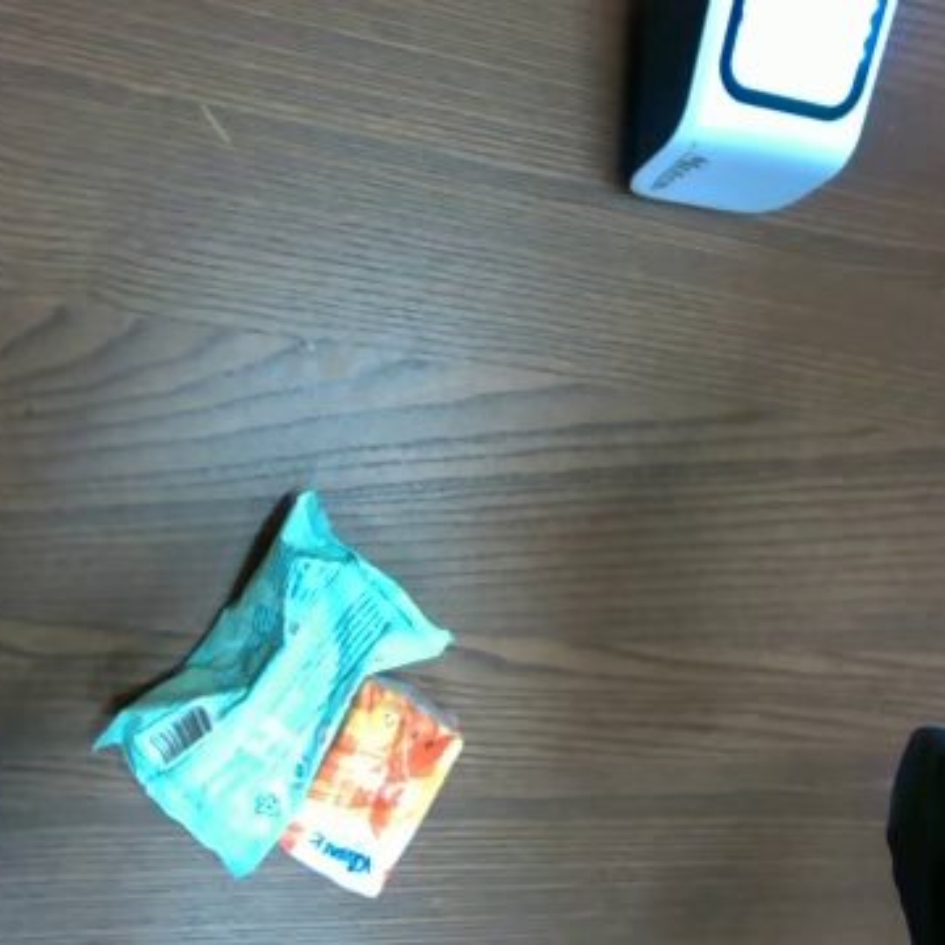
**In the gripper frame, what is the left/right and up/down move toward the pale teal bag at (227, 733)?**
2.9 inches left, 6.1 inches down

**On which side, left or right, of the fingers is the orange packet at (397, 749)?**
left

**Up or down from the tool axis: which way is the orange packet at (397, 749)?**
down

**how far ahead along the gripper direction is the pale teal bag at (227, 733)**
6.8 inches

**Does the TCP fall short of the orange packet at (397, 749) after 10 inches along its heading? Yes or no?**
no

